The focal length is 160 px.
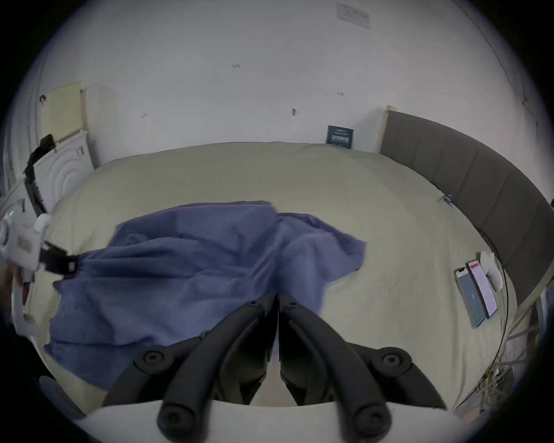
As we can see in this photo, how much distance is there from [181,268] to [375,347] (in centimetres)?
26.5

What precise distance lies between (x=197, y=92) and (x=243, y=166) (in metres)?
0.678

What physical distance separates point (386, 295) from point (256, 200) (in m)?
0.298

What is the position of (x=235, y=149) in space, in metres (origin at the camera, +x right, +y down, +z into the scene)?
(-0.191, -0.330, 0.688)

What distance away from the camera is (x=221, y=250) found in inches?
8.13

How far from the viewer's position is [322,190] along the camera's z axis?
0.392m

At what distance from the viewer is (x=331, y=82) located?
683mm

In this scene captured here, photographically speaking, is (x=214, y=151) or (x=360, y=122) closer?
(x=214, y=151)

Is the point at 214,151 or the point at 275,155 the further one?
the point at 214,151

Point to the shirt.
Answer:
[179, 270]

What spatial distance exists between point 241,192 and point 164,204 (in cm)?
18.9

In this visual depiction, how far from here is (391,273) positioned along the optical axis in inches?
8.39

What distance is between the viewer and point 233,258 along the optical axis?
0.677 ft

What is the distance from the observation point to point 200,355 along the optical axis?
0.043 meters

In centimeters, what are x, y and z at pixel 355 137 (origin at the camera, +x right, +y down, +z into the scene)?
(51.0, -54.5, 89.2)

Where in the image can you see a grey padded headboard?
[479, 185]

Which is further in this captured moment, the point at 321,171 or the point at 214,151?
the point at 214,151

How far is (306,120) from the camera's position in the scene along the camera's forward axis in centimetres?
83.5

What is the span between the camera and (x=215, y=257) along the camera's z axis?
20.2 centimetres
